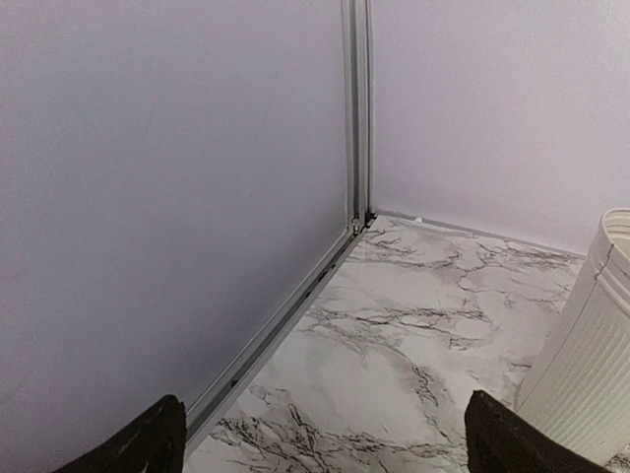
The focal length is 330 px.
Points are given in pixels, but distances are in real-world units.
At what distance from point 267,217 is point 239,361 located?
0.151 m

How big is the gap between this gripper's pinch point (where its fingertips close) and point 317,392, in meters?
0.160

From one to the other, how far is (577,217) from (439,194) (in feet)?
0.692

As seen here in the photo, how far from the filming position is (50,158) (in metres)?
0.135

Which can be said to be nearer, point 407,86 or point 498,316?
point 498,316

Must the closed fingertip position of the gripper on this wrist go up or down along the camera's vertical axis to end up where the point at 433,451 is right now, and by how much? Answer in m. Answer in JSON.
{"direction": "down", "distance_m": 0.090}

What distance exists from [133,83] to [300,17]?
0.220m

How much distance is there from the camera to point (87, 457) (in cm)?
5.3

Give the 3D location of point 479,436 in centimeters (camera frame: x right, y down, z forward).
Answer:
(4.7, 5.7, 7.9)

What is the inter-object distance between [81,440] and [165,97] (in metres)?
0.249

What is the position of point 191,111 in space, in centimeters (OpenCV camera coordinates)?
(-9.5, -9.6, 21.9)

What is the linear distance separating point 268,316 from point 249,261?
8.1 centimetres

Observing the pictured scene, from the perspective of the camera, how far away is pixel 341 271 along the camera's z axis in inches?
14.58

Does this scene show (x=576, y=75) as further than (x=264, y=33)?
Yes

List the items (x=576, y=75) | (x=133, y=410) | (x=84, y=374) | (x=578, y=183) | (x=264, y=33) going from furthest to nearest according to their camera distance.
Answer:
1. (x=578, y=183)
2. (x=576, y=75)
3. (x=264, y=33)
4. (x=133, y=410)
5. (x=84, y=374)

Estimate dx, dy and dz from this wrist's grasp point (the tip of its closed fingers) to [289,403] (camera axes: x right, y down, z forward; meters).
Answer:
(-0.025, 0.069, 0.139)

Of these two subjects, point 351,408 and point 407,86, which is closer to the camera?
point 351,408

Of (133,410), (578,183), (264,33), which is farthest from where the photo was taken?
(578,183)

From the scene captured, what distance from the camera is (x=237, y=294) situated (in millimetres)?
311

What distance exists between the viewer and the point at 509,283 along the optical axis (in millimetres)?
330

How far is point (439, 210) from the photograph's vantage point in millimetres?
478

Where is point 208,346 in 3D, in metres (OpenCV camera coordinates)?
(-0.103, 0.094, 0.282)

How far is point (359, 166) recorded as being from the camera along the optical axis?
478mm

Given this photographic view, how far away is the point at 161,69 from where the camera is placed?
0.185 m

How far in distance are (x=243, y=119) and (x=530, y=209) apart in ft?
1.278

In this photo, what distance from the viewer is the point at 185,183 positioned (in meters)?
0.230

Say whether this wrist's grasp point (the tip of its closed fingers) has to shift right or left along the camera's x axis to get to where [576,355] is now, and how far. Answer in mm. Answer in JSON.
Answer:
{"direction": "right", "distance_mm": 143}
